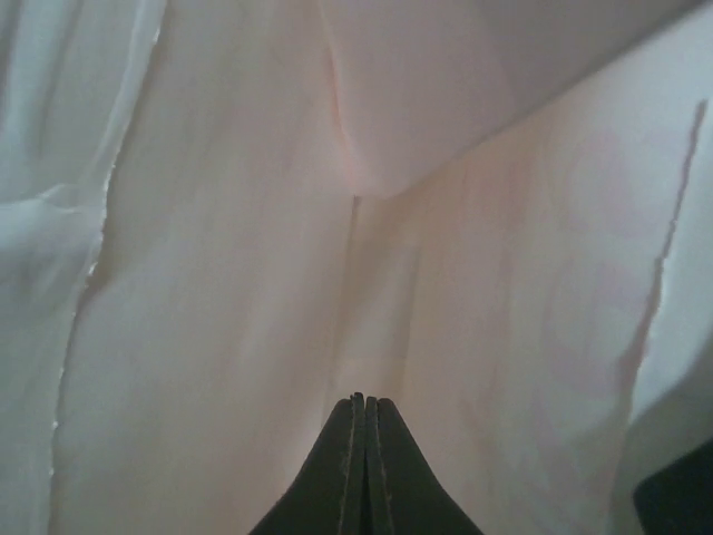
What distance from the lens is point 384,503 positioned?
0.058 meters

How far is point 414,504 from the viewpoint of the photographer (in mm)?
56

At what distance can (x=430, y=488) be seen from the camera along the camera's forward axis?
0.196ft

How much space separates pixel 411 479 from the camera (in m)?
0.062

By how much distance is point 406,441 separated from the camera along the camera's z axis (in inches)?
2.85

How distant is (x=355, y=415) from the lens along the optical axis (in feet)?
0.273

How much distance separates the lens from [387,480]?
0.203ft

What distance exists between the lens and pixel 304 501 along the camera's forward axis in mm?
57

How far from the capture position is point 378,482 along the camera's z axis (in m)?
0.063
